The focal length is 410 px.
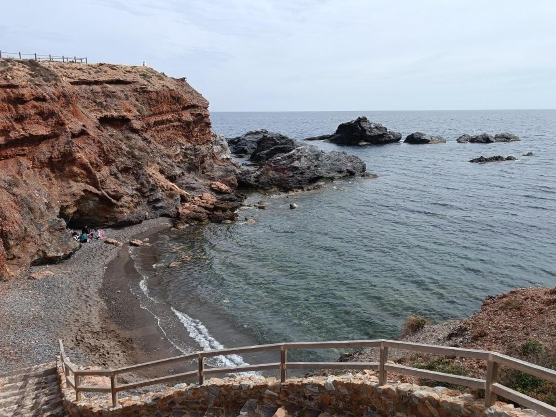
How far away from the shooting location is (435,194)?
161ft

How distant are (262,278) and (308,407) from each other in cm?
1922

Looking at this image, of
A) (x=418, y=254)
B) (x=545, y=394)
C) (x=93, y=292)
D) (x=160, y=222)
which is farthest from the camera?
(x=160, y=222)

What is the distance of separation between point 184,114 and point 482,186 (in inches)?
1502

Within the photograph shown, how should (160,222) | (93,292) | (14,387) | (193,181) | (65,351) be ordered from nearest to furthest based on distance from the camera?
(14,387) < (65,351) < (93,292) < (160,222) < (193,181)

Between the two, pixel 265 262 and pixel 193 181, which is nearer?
pixel 265 262

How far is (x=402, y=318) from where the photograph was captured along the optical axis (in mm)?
20983

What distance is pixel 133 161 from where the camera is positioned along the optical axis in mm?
39321

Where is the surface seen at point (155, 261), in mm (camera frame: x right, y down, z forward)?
(-8958, 3858, 30507)

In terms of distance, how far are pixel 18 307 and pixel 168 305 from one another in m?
7.45

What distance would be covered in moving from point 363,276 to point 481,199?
84.8 ft

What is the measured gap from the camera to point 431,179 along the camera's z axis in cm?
5850

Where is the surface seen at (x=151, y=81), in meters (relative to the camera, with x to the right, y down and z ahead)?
(-14.50, -14.51, 47.21)

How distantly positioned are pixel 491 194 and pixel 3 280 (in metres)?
47.4

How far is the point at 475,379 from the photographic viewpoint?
19.9 ft

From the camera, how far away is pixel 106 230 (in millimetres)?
35308

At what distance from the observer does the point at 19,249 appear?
2515cm

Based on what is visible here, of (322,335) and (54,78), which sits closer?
(322,335)

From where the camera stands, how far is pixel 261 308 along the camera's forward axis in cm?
2323

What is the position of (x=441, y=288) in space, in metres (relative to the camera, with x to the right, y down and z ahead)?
(9.51, 4.67, 24.25)

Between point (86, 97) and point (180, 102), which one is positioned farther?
point (180, 102)

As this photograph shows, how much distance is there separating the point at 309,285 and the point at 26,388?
15.9 m

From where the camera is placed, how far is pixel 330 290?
2474cm
